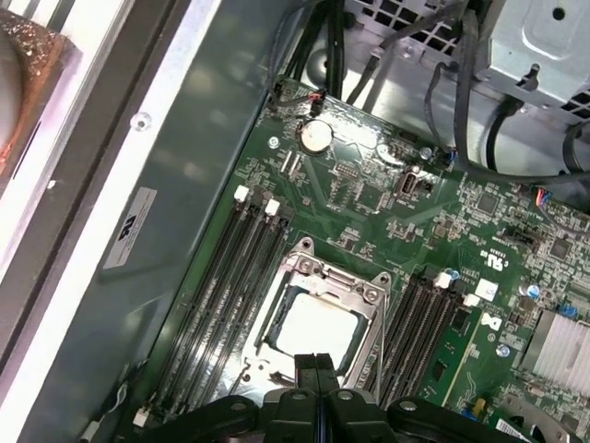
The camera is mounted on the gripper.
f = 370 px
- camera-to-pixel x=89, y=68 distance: 259 millimeters
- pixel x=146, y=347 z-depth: 230 millimeters
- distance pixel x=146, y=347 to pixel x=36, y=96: 187 millimeters
